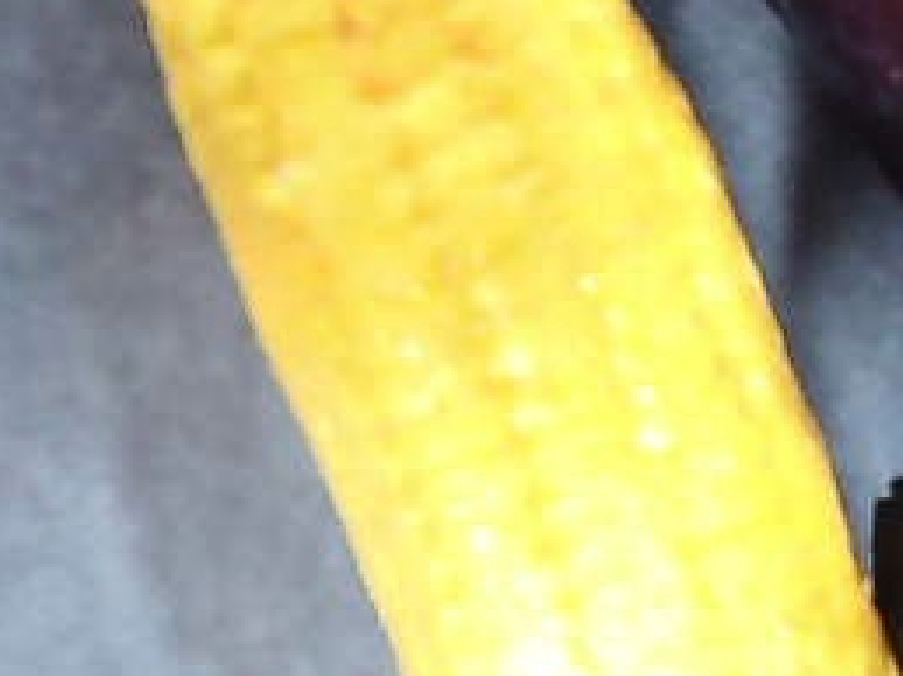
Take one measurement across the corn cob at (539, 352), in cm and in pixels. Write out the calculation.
True span ≈ 3.6 cm
Endpoints: (310, 440), (758, 269)
Span in the image = √((758 - 310)² + (440 - 269)²) = 480 px
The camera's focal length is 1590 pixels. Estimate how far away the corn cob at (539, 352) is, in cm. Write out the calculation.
Depth = focal length · true span / span in the image = 1590 · 3.6 / 480 = 11.9 cm
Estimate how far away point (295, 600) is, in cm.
10.8
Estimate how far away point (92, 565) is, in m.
0.15
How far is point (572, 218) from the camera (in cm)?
11.1
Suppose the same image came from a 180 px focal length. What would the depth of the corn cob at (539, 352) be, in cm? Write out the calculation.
Depth = focal length · true span / span in the image = 180 · 3.6 / 480 = 1.4 cm
